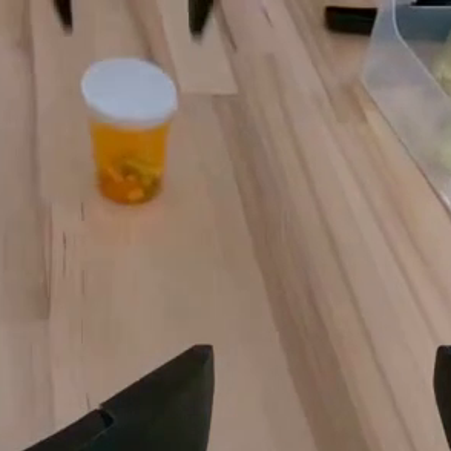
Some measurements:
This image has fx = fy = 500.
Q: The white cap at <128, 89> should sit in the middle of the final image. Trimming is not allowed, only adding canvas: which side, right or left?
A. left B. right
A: A
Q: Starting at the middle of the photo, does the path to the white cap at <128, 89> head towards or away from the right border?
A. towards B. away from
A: B
